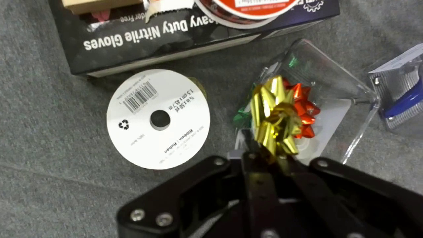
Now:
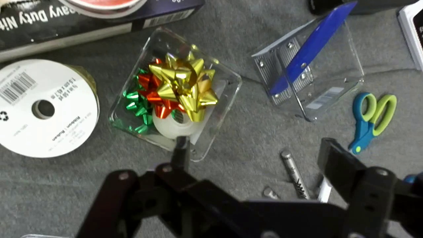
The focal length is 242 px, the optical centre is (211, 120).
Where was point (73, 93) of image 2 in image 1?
[189, 105]
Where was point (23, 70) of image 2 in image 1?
[147, 79]
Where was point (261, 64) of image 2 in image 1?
[377, 82]
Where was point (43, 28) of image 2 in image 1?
[182, 38]
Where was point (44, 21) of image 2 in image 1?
[184, 31]
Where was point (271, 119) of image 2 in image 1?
[382, 145]
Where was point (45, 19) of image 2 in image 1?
[185, 29]
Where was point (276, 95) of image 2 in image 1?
[390, 117]
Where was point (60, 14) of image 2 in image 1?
[200, 23]
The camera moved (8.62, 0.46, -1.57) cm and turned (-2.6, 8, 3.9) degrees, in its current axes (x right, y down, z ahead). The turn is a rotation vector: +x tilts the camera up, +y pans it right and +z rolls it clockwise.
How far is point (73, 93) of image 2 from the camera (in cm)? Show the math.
Same point in image 1: (189, 105)
Lens distortion: small
With the camera's turn undone = (189, 105) rotated by (2.6, -8, -3.9) degrees = (153, 96)
Parallax in x = 153 - 73 = 80 px
Pixels from centre = 153 - 211 = -58 px
Depth = (focal length * move right - pixels from centre * move ahead) / parallax = (242 * 8.62 - (-58) * (-1.57)) / 80 = (2086.04 - 91.06) / 80 = 1994.98 / 80 = 24.9 cm
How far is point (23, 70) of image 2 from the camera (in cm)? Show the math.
Same point in image 1: (147, 79)
Lens distortion: small
With the camera's turn undone = (147, 79) rotated by (2.6, -8, -3.9) degrees = (105, 71)
Parallax in x = 105 - 23 = 82 px
Pixels from centre = 105 - 211 = -106 px
Depth = (focal length * move right - pixels from centre * move ahead) / parallax = (242 * 8.62 - (-106) * (-1.57)) / 82 = (2086.04 - 166.42) / 82 = 1919.62 / 82 = 23.4 cm
